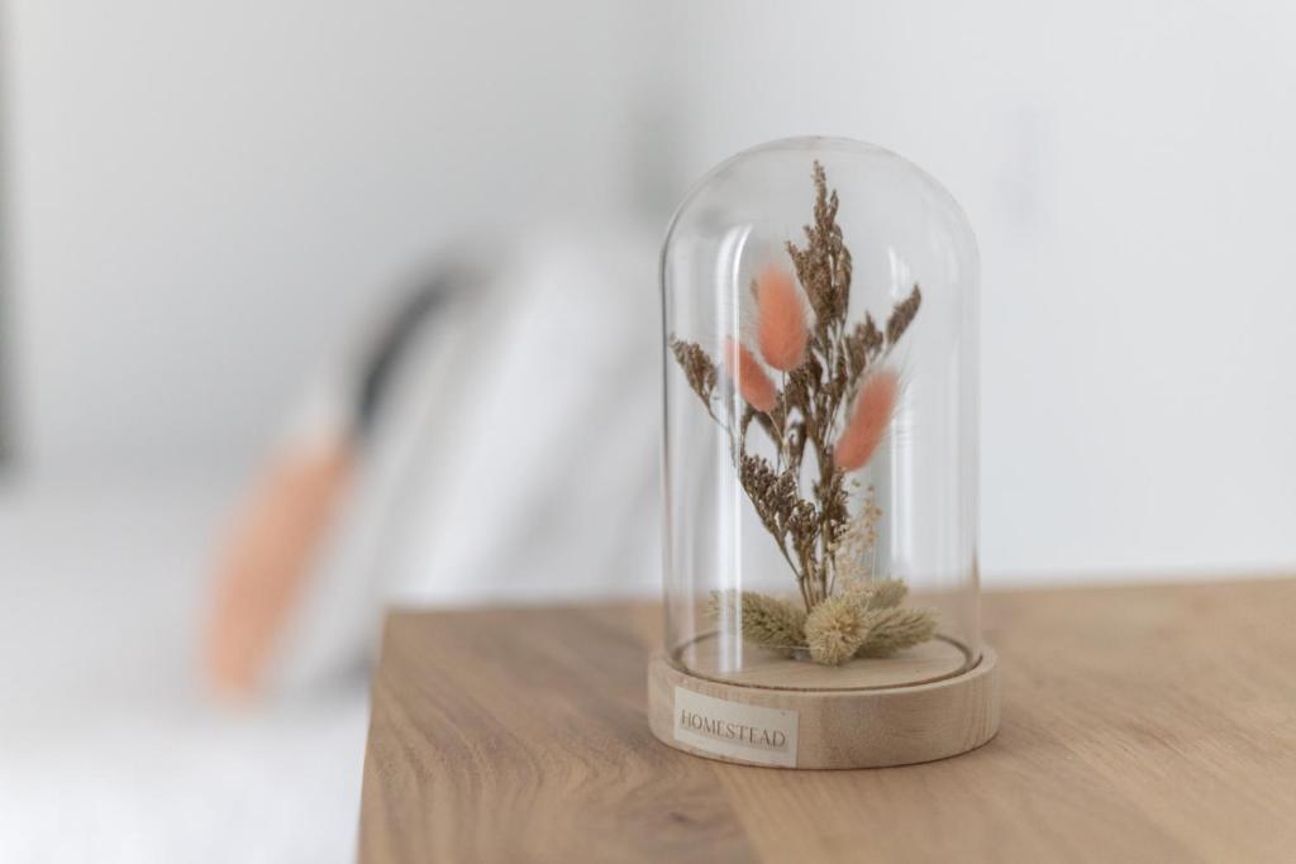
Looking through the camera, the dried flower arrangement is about 0.675 metres away.
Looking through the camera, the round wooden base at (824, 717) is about 0.637 metres away.
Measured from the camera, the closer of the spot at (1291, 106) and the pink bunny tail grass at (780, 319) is the pink bunny tail grass at (780, 319).
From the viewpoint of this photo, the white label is 0.645 metres away.
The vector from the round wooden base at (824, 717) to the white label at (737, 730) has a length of 0.026 metres.
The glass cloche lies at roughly 0.673 metres from the camera.
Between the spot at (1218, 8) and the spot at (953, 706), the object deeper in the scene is the spot at (1218, 8).
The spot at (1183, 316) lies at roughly 0.941 metres from the camera.
